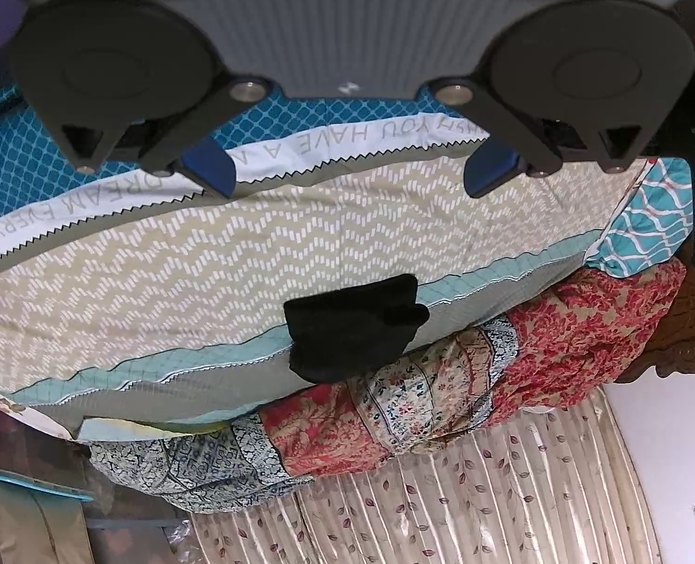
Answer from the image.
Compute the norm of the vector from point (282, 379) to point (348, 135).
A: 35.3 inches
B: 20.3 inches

B

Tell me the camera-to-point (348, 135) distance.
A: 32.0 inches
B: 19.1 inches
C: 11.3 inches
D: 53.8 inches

C

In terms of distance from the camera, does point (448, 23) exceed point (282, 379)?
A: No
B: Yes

A

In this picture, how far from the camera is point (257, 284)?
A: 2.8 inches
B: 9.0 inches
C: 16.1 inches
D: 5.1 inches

C

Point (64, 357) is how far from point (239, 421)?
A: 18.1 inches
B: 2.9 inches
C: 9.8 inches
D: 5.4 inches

A

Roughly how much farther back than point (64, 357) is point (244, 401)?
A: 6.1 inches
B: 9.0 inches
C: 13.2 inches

C

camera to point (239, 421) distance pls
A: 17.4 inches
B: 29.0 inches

B

